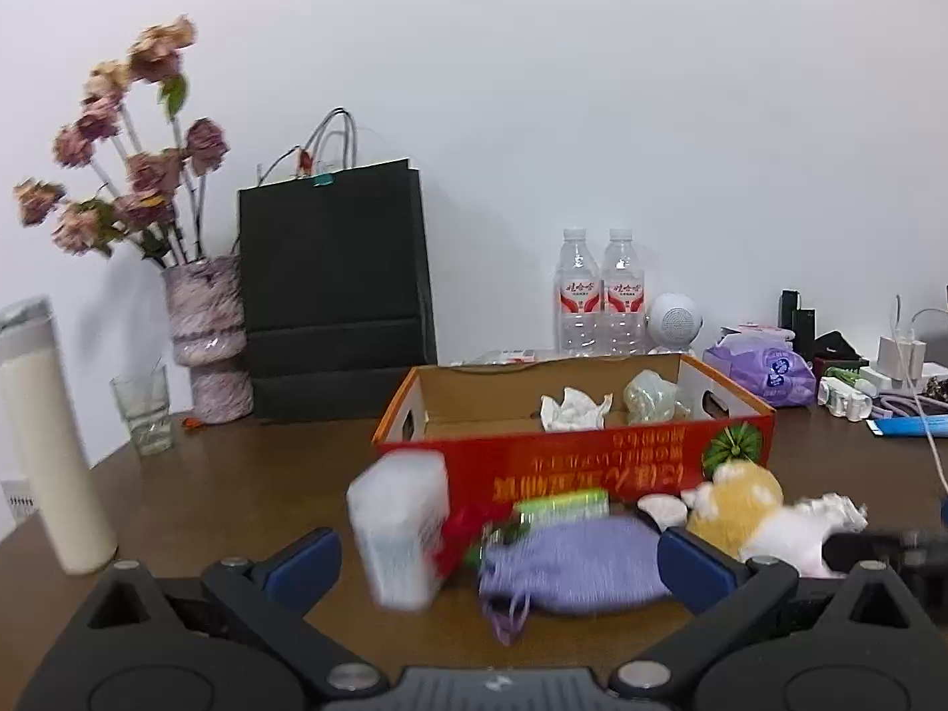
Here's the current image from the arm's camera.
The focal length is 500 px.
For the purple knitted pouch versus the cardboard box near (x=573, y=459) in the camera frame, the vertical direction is down.
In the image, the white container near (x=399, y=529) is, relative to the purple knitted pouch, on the left.
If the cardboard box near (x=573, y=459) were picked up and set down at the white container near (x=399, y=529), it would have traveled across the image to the left.
